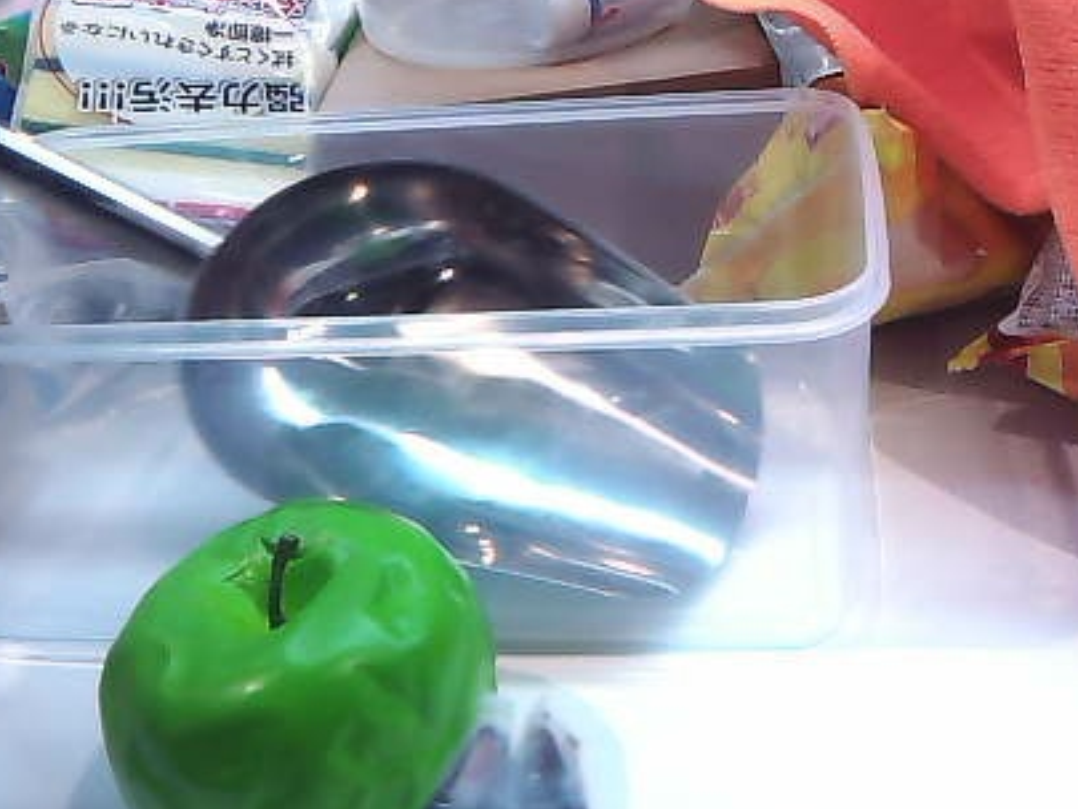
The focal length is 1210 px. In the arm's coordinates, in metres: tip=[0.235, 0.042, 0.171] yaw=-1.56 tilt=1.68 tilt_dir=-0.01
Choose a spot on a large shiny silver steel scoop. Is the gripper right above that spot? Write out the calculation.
Large shiny silver steel scoop: at (472, 400)
Going straight down, the gripper lands: below the picture
Gap right in the picture ≈ -0.041 m
Gap up in the picture ≈ 0.174 m
Picture right, in the arm's axes = (cos(yaw), sin(yaw)) = (cos(-1.56), sin(-1.56)) = (0.011, -1.000)
Picture up, in the arm's axes = (-sin(yaw), cos(yaw)) = (1.000, 0.011)
Move = gap right × picture right + gap up × picture up = -0.041 × (0.011, -1.000) + 0.174 × (1.000, 0.011) = (0.174, 0.043) m
New position = tip + move = (0.235, 0.042) + (0.174, 0.043) = (0.409, 0.085) m
Distance to move = √(0.174² + 0.043²) = 0.179 m
Lined up (within 0.02 m)? 0.179 ≥ 0.02, so no
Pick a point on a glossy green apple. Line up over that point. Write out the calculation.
Glossy green apple: at (299, 695)
Going straight down, the gripper lands: below the picture
Gap right in the picture ≈ -0.067 m
Gap up in the picture ≈ 0.101 m
Picture right, in the arm's axes = (cos(yaw), sin(yaw)) = (cos(-1.56), sin(-1.56)) = (0.011, -1.000)
Picture up, in the arm's axes = (-sin(yaw), cos(yaw)) = (1.000, 0.011)
Move = gap right × picture right + gap up × picture up = -0.067 × (0.011, -1.000) + 0.101 × (1.000, 0.011) = (0.100, 0.068) m
New position = tip + move = (0.235, 0.042) + (0.100, 0.068) = (0.335, 0.110) m
Distance to move = √(0.100² + 0.068²) = 0.121 m
Lined up before moving (within 0.02 m)? 0.121 ≥ 0.02, so no
